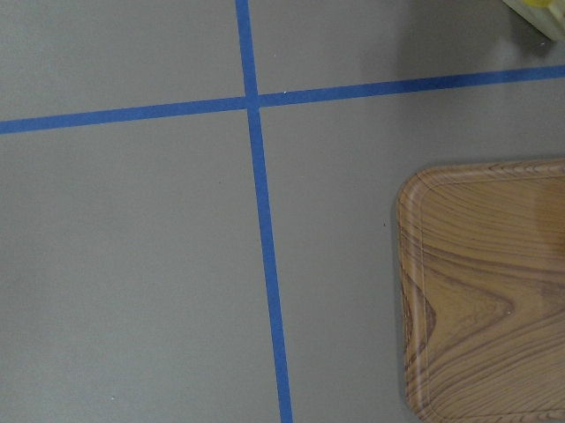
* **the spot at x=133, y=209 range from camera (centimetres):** 33.2
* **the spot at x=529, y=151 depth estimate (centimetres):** 33.2
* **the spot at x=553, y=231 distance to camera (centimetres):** 32.3
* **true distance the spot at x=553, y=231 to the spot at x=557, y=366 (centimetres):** 11.1
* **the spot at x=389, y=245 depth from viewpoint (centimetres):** 33.5
